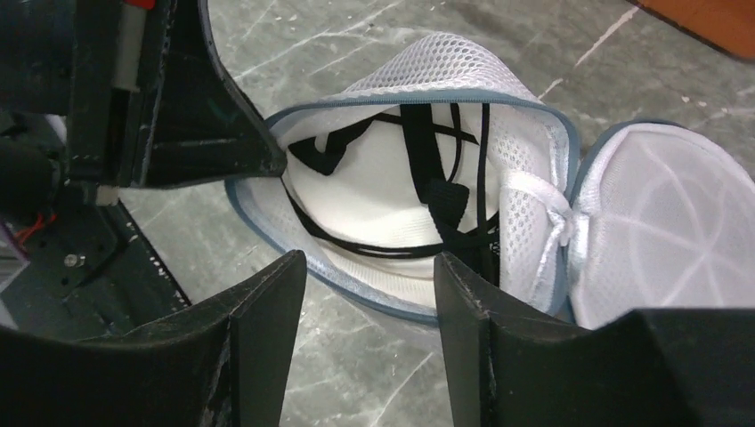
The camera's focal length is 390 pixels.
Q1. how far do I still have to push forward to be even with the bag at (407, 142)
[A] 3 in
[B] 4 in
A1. [B] 4 in

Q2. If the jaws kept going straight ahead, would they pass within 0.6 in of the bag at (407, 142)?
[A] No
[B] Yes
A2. [A] No

